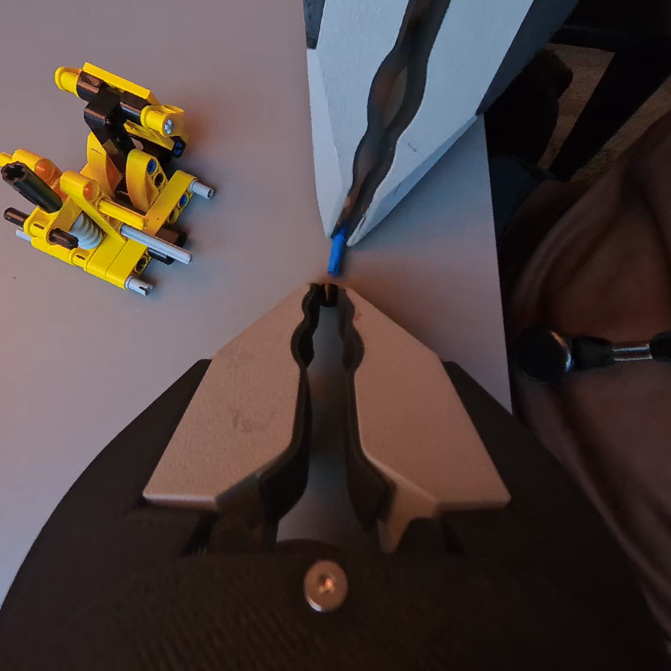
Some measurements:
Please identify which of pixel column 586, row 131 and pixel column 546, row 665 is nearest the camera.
pixel column 546, row 665
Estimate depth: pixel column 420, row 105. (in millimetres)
123
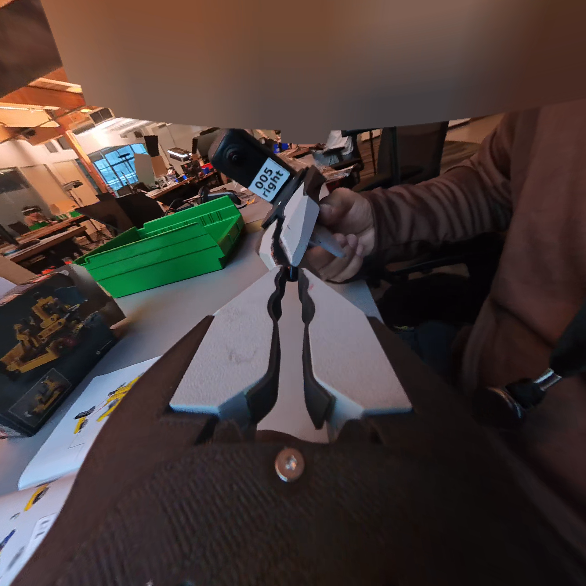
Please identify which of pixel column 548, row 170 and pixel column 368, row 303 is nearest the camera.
pixel column 548, row 170
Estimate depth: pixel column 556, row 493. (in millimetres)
161
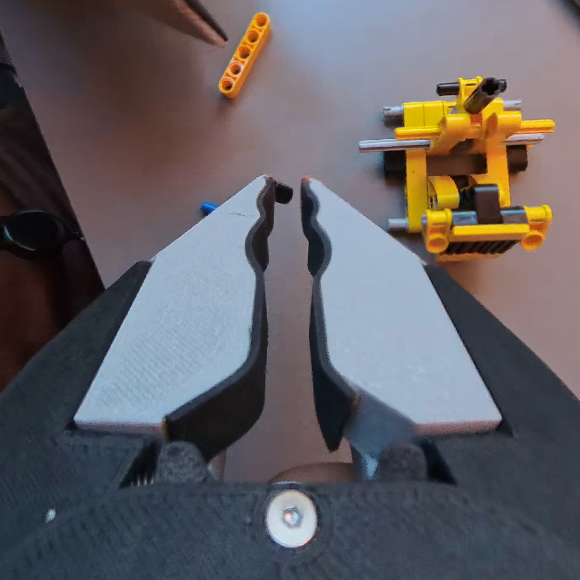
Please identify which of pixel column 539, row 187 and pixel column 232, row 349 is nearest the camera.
pixel column 232, row 349
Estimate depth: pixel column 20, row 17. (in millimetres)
191
